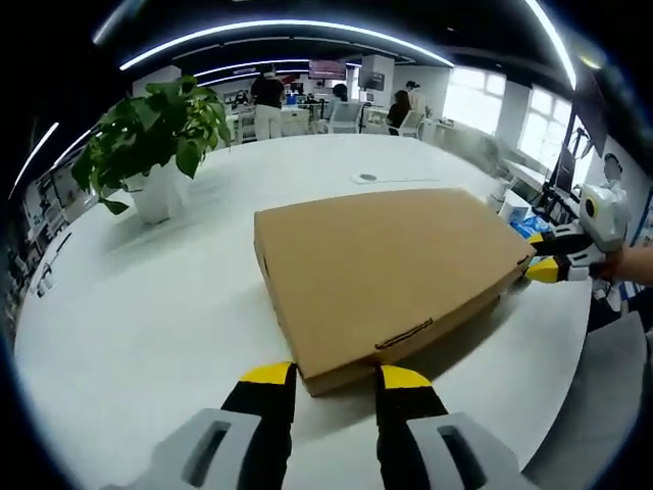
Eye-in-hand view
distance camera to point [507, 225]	21 cm.
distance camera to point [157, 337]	18 cm.
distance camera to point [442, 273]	14 cm.
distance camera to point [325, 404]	16 cm.
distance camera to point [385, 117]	291 cm.
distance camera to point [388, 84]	401 cm.
